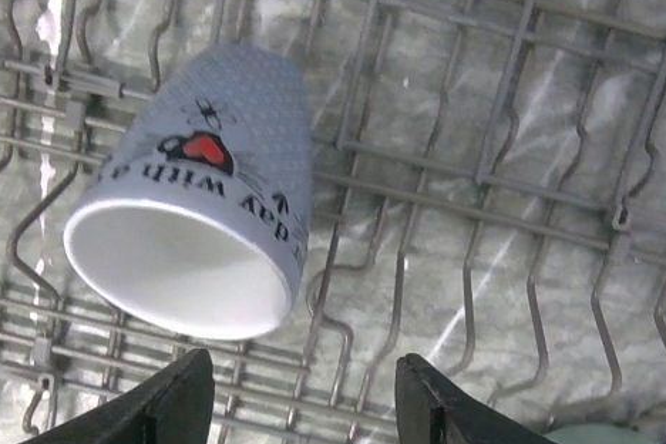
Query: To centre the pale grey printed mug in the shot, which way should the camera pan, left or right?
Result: left
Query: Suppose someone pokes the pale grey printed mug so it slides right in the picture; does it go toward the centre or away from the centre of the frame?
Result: toward the centre
